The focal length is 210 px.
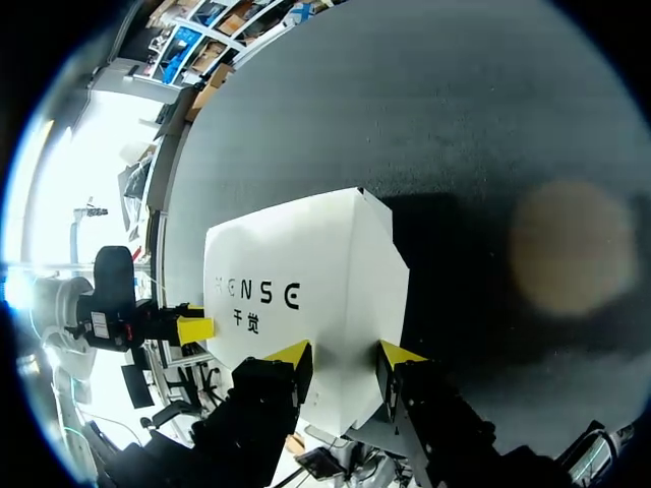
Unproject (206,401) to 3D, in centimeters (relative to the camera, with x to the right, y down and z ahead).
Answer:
(-172.6, 181.6, 191.1)

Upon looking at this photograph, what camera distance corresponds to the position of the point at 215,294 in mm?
180

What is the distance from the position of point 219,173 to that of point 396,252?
330mm

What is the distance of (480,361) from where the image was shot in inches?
4.12

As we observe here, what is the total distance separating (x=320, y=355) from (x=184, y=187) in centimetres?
57.1

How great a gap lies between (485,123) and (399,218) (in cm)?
10.2

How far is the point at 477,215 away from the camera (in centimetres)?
11.2

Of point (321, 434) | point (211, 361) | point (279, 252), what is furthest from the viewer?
point (211, 361)

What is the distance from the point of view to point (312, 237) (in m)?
0.108

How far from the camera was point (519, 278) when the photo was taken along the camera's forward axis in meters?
0.096

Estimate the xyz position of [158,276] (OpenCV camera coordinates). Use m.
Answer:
(-1.068, 0.091, 0.912)

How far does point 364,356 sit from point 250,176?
0.801 ft

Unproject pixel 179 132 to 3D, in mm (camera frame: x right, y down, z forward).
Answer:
(-1470, -1165, 1266)

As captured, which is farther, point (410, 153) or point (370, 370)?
point (410, 153)

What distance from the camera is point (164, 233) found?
3.146 ft

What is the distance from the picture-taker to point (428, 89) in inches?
4.92

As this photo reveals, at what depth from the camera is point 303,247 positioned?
11.1cm

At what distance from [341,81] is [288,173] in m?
0.122

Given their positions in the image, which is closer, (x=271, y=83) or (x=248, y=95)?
(x=271, y=83)

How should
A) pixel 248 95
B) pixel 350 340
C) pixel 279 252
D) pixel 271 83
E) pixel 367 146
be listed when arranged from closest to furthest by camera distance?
pixel 350 340 → pixel 279 252 → pixel 367 146 → pixel 271 83 → pixel 248 95

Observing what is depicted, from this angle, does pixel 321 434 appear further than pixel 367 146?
Yes

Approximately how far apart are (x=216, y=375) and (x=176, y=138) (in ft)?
8.409

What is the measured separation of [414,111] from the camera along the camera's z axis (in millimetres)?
133
